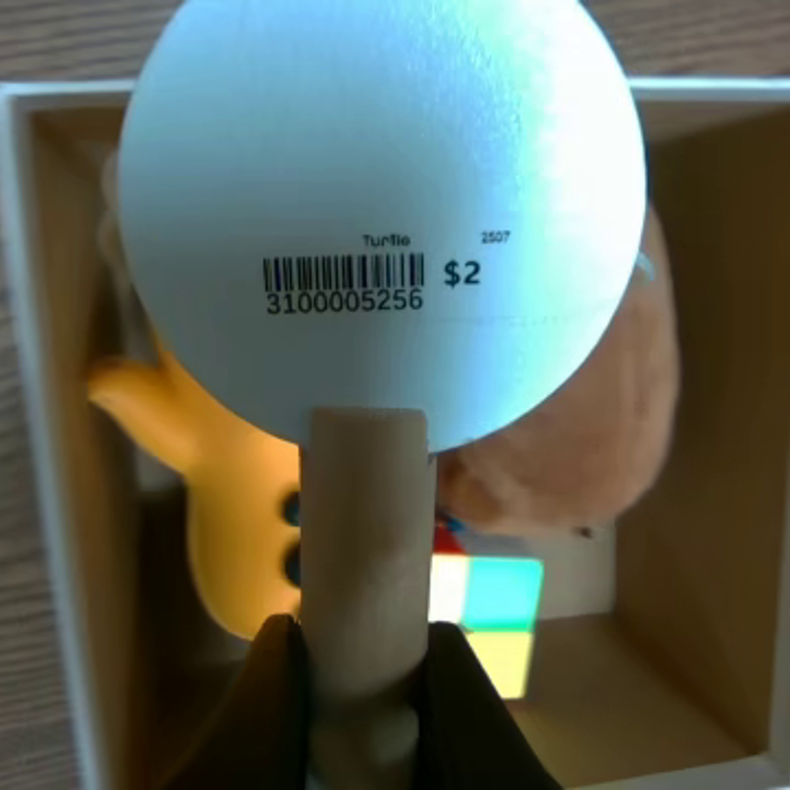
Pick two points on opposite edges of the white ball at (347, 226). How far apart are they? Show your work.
Physical size ≈ 5.5 cm
Opposite edges: (121, 226), (641, 226)
Size in pixels = 641 - 121 = 520 px
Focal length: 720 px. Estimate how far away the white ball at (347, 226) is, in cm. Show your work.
Depth = focal length × physical size / size in pixels = 720 × 5.5 / 520 = 7.6 cm
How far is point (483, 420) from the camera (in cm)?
7.9
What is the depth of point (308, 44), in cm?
6.9
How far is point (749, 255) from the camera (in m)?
0.193
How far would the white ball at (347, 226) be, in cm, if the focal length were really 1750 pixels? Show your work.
Depth = focal length × physical size / size in pixels = 1750 × 5.5 / 520 = 18.5 cm
